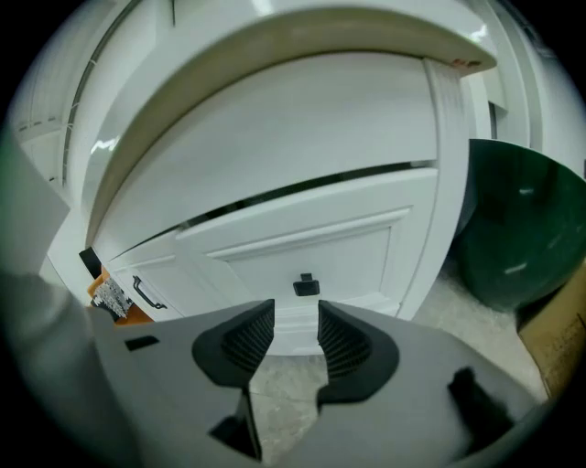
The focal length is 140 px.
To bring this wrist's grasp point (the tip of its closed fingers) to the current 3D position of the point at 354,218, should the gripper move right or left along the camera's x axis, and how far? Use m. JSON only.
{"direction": "right", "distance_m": 0.061}

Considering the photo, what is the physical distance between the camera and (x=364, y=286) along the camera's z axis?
17.2 cm

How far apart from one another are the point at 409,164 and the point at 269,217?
0.14 m

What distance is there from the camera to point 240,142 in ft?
0.30

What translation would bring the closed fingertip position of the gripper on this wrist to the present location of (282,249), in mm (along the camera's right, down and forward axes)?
(-6, -38, 36)

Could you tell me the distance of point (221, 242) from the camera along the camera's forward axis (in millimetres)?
142

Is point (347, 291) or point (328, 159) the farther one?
point (347, 291)

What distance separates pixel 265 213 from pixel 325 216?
2.09 inches

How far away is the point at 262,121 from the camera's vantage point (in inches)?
3.29

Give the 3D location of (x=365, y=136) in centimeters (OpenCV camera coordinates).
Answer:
(5.3, -7.3, 8.4)

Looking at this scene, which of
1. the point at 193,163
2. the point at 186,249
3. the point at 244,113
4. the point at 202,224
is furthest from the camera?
the point at 186,249

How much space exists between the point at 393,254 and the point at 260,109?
19.0cm

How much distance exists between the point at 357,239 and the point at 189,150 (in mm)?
179

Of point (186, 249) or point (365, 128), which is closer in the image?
point (365, 128)

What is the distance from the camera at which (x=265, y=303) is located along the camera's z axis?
100 mm

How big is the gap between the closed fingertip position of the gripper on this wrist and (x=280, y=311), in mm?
133

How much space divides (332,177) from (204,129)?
116 millimetres

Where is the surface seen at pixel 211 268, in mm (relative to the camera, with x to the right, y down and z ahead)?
(-113, 46, 170)

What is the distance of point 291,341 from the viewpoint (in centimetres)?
30.9

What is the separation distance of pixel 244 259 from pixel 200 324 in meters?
0.10

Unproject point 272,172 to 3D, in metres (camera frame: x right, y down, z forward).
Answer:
(-0.018, -0.050, 0.105)

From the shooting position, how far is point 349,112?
77mm

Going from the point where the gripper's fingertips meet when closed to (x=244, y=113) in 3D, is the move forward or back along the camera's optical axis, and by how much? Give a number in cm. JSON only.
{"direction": "back", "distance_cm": 2.6}

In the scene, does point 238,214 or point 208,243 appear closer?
point 238,214

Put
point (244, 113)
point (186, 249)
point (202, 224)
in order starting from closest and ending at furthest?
point (244, 113)
point (202, 224)
point (186, 249)

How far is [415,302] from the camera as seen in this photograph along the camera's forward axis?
7.62 inches

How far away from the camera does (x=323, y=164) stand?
0.325ft
